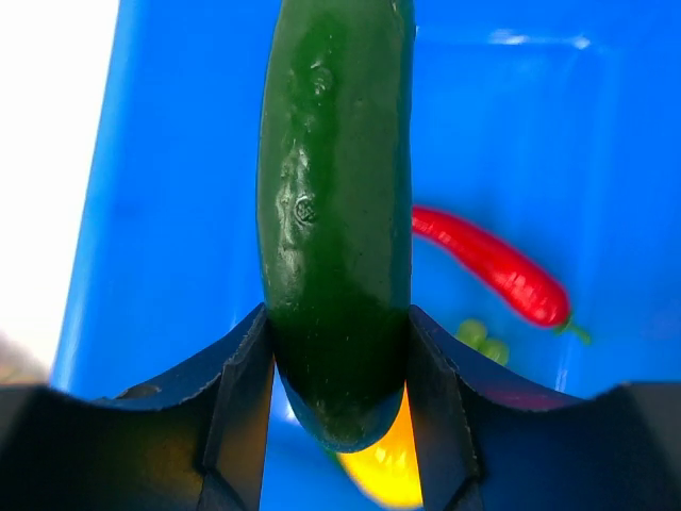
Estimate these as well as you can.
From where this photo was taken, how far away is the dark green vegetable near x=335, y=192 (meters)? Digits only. 0.108
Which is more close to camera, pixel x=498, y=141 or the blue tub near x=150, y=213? blue tub near x=150, y=213
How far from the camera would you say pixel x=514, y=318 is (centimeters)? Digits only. 27.4
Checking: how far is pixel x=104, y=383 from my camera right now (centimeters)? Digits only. 23.3
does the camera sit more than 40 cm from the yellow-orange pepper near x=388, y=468 No.
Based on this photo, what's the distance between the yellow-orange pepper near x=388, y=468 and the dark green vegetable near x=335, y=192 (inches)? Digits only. 7.4
